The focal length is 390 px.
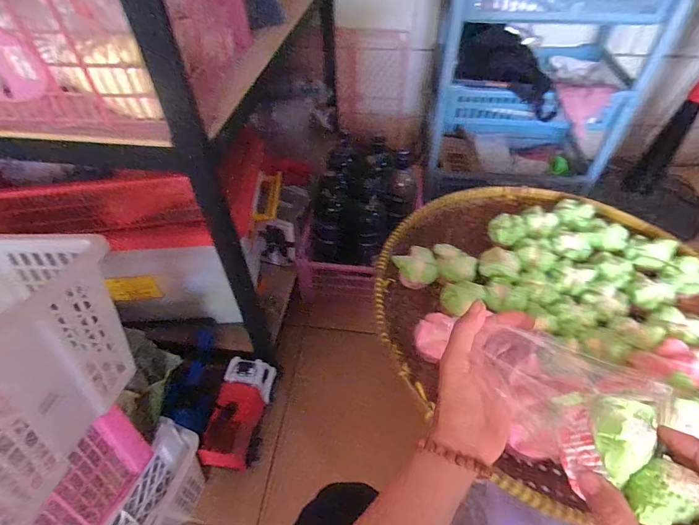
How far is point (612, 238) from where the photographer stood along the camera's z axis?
2.491ft

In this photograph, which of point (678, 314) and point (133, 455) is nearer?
point (133, 455)

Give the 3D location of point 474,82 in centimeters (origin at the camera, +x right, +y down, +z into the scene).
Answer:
(29.7, -43.0, 92.4)

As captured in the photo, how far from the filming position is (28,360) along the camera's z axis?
0.309 meters

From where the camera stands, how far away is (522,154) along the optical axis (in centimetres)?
125.6

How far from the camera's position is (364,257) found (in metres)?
0.944

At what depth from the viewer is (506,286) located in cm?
69.1

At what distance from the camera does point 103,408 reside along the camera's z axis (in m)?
0.397

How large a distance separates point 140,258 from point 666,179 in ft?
4.401

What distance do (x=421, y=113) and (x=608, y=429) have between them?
1202mm

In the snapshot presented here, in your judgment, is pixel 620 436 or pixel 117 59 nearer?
pixel 620 436

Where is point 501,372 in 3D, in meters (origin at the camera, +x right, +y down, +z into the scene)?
(0.141, 0.101, 0.358)

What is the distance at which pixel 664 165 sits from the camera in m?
1.085

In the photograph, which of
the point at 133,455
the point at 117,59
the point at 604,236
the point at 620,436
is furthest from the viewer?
the point at 604,236

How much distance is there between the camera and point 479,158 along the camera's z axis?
121.5cm

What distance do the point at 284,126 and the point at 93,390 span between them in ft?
2.469

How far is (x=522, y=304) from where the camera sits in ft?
2.251

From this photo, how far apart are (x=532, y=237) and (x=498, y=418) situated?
0.563 meters

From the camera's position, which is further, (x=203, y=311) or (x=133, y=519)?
(x=203, y=311)

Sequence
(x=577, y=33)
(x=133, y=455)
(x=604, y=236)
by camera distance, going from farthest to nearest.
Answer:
(x=577, y=33)
(x=604, y=236)
(x=133, y=455)

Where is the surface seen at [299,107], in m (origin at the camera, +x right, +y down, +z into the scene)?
(-0.131, -0.403, 1.009)

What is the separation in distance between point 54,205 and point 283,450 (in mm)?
560

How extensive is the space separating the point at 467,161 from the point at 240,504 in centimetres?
100.5
